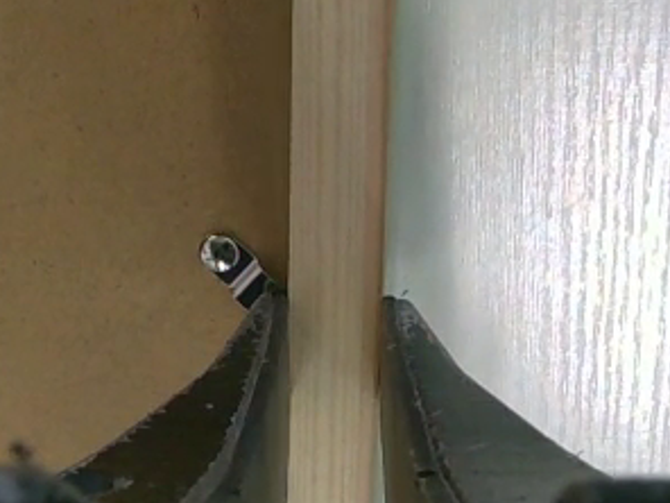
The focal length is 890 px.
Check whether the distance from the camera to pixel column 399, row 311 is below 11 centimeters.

no

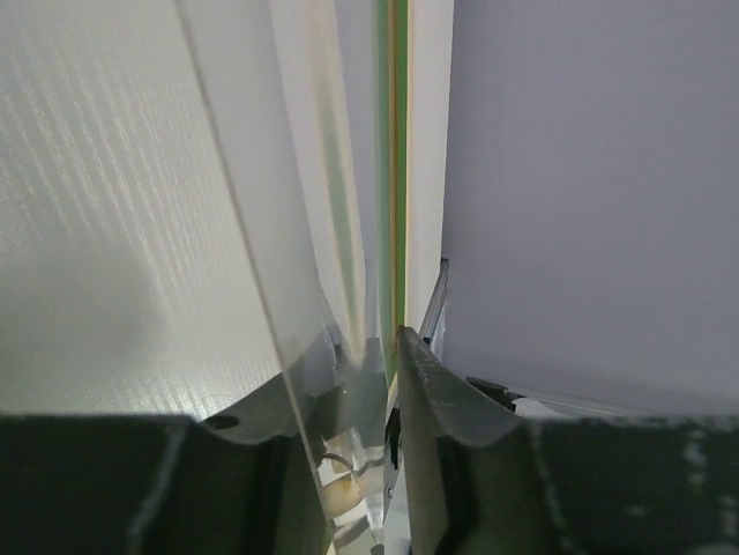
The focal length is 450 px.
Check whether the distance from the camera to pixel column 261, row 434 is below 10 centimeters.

yes

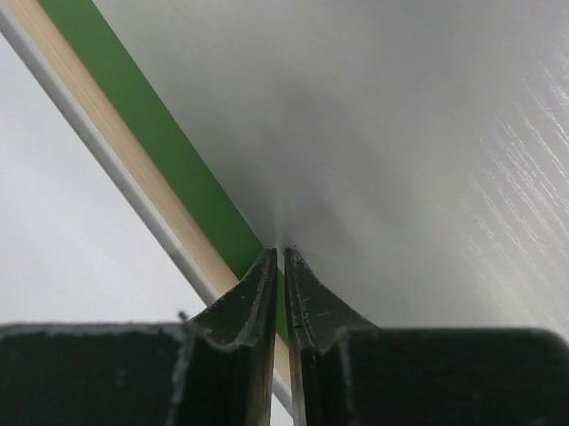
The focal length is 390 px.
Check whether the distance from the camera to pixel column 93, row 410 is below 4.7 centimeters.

yes

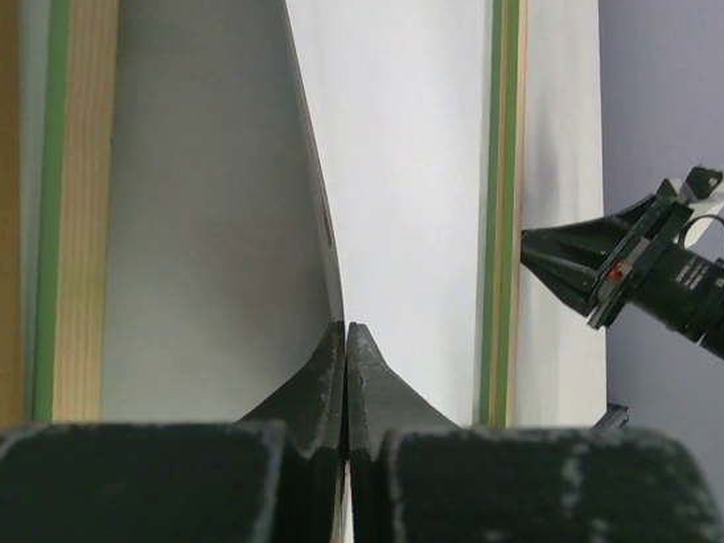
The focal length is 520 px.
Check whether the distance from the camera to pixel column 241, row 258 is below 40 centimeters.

yes

